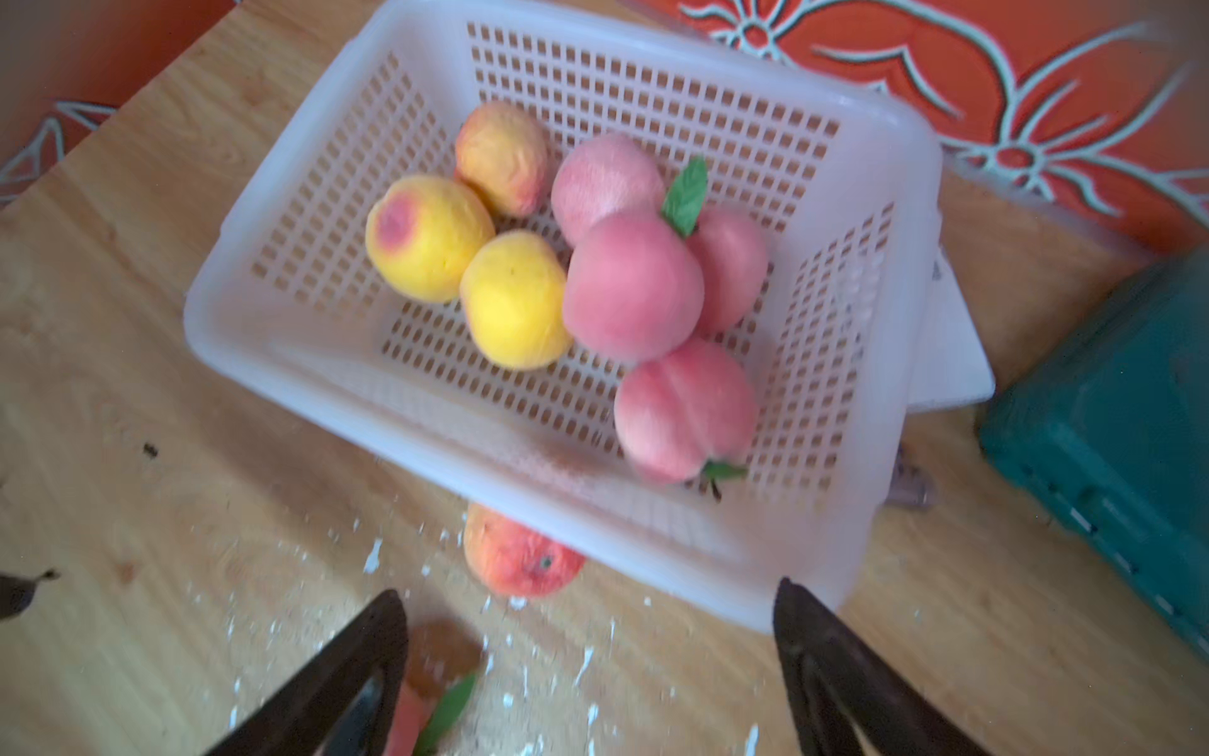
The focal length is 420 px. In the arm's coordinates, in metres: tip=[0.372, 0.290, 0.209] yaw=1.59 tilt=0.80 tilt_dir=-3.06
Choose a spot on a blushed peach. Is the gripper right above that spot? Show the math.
Blushed peach: at (635, 287)
Where the gripper would land: (606, 571)
Error right in the picture ≈ 0.014 m
Error up in the picture ≈ 0.117 m
Picture right, in the arm's axes = (cos(yaw), sin(yaw)) = (cos(1.59), sin(1.59)) = (-0.019, 1.000)
Picture up, in the arm's axes = (-sin(yaw), cos(yaw)) = (-1.000, -0.019)
Move = error right · picture right + error up · picture up = 0.014 · (-0.019, 1.000) + 0.117 · (-1.000, -0.019) = (-0.117, 0.012) m
New position = tip + move = (0.372, 0.290) + (-0.117, 0.012) = (0.255, 0.302) m
Length of the move = √((-0.117)² + 0.012²) = 0.118 m
Lined up (within 0.02 m)? 0.118 ≥ 0.02, so no
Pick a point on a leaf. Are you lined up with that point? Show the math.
Leaf: at (686, 195)
Where the gripper would land: (606, 571)
Error right in the picture ≈ 0.040 m
Error up in the picture ≈ 0.159 m
Picture right, in the arm's axes = (cos(yaw), sin(yaw)) = (cos(1.59), sin(1.59)) = (-0.019, 1.000)
Picture up, in the arm's axes = (-sin(yaw), cos(yaw)) = (-1.000, -0.019)
Move = error right · picture right + error up · picture up = 0.040 · (-0.019, 1.000) + 0.159 · (-1.000, -0.019) = (-0.160, 0.037) m
New position = tip + move = (0.372, 0.290) + (-0.160, 0.037) = (0.212, 0.327) m
Length of the move = √((-0.160)² + 0.037²) = 0.164 m
Lined up (within 0.02 m)? 0.164 ≥ 0.02, so no
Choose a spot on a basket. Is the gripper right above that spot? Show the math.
Basket: at (816, 150)
Where the gripper would land: (606, 571)
Error right in the picture ≈ 0.130 m
Error up in the picture ≈ 0.223 m
Picture right, in the arm's axes = (cos(yaw), sin(yaw)) = (cos(1.59), sin(1.59)) = (-0.019, 1.000)
Picture up, in the arm's axes = (-sin(yaw), cos(yaw)) = (-1.000, -0.019)
Move = error right · picture right + error up · picture up = 0.130 · (-0.019, 1.000) + 0.223 · (-1.000, -0.019) = (-0.225, 0.126) m
New position = tip + move = (0.372, 0.290) + (-0.225, 0.126) = (0.147, 0.416) m
Length of the move = √((-0.225)² + 0.126²) = 0.258 m
Lined up (within 0.02 m)? 0.258 ≥ 0.02, so no
